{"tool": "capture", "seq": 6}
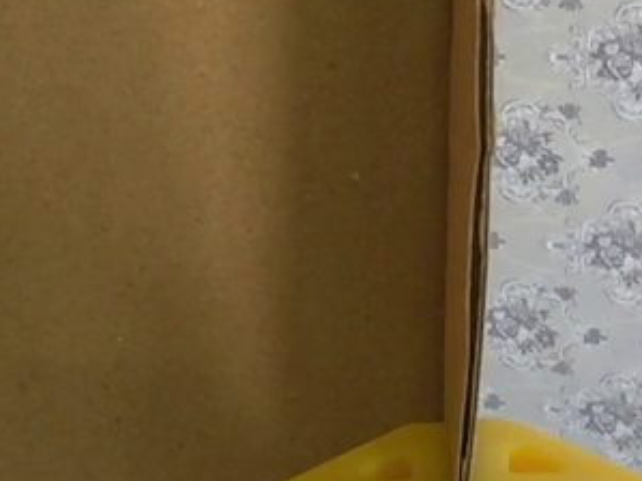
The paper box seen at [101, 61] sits 13.1 centimetres from the camera.
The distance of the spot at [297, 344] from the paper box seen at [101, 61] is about 5.2 centimetres.
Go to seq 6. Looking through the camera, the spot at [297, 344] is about 12.8 centimetres away.
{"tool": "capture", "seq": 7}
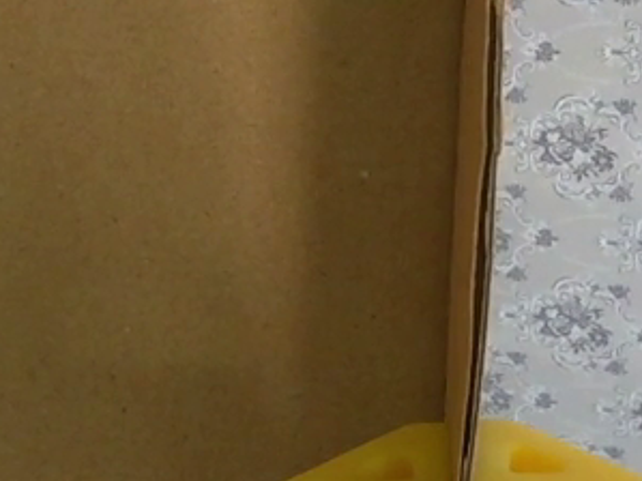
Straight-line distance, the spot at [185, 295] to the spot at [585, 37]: 38.1 centimetres.
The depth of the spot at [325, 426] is 12.7 centimetres.
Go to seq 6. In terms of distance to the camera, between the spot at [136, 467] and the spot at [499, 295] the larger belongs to the spot at [499, 295].
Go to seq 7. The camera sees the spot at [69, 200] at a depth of 13.9 centimetres.
